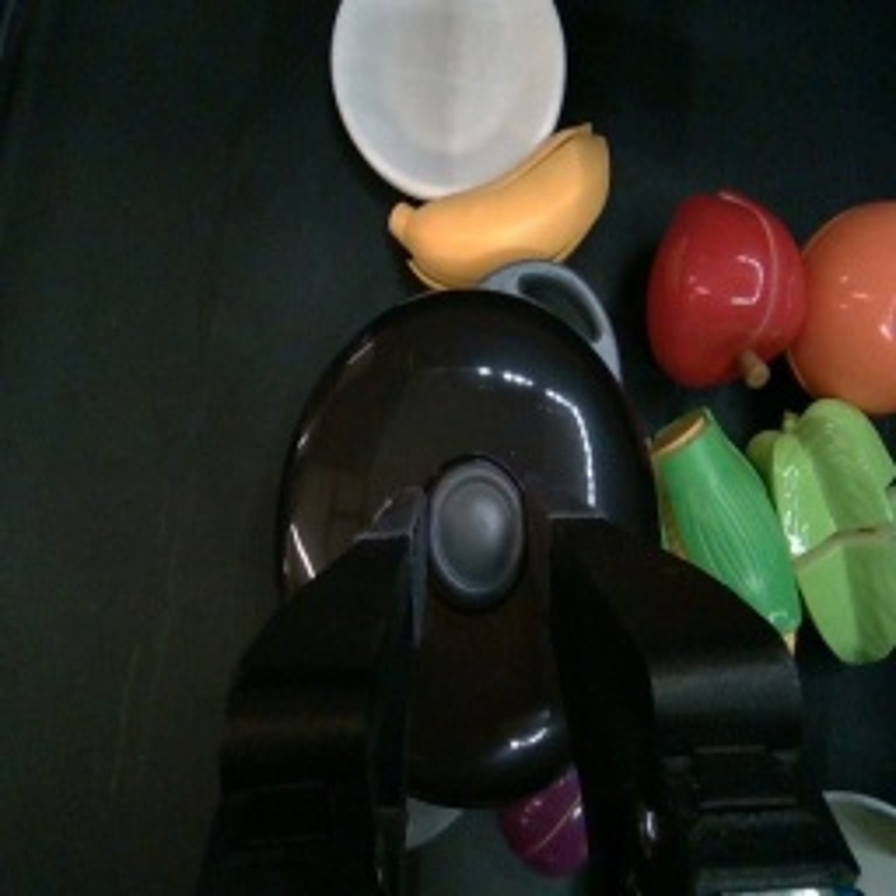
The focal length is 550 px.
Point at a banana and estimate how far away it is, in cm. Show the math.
Pixel: (547, 208)
Opposite edges: (412, 261), (607, 174)
Span in pixels = √((607 - 412)² + (261 - 174)²) = 214 px
True span ≈ 8.0 cm
Distance = focal length · true span / span in pixels = 550 · 8.0 / 214 = 20.6 cm
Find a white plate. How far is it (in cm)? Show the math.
Pixel: (439, 99)
Opposite edges: (337, 99), (561, 99)
Span in pixels = 561 - 337 = 224 px
True span ≈ 9.3 cm
Distance = focal length · true span / span in pixels = 550 · 9.3 / 224 = 22.8 cm
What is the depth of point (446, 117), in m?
0.233
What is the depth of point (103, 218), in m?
0.228
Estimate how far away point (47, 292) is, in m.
0.223
